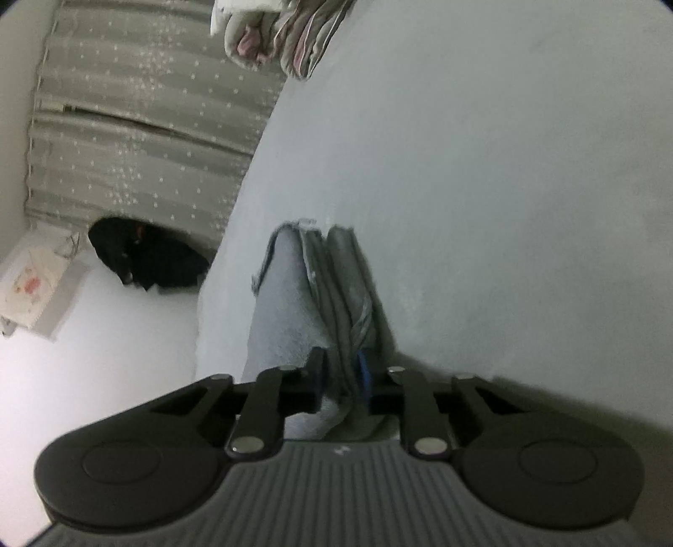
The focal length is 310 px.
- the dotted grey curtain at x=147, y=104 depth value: 68.3 inches
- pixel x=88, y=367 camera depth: 58.4 inches
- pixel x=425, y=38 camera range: 9.3 inches
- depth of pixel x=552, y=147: 4.6 inches
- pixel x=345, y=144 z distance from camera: 14.1 inches
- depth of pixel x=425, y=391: 3.2 inches
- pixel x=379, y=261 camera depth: 9.1 inches
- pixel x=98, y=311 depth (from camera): 71.2 inches
